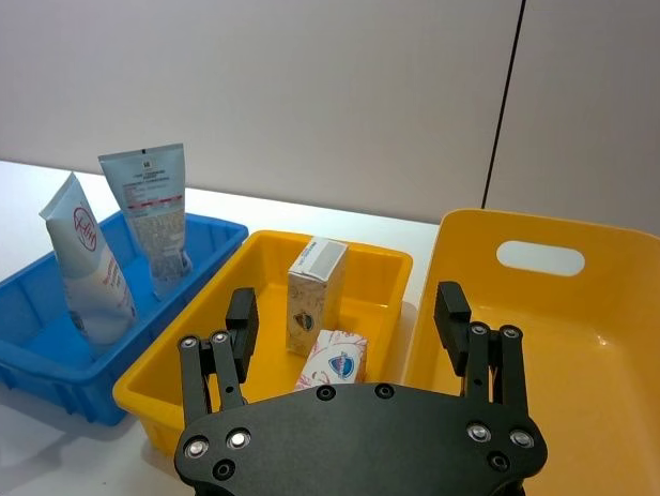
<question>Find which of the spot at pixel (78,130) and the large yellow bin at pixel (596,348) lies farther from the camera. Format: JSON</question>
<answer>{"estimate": "spot at pixel (78,130)"}</answer>
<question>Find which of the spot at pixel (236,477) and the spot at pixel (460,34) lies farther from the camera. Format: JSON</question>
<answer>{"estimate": "spot at pixel (460,34)"}</answer>
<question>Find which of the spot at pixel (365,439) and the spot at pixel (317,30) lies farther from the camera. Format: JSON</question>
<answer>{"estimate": "spot at pixel (317,30)"}</answer>
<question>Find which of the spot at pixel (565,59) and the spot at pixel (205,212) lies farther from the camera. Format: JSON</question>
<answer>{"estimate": "spot at pixel (205,212)"}</answer>
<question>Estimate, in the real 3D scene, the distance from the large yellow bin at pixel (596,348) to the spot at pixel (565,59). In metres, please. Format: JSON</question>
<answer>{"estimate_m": 0.30}</answer>
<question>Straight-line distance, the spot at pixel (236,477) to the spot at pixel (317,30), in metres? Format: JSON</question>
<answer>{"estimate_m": 0.52}</answer>
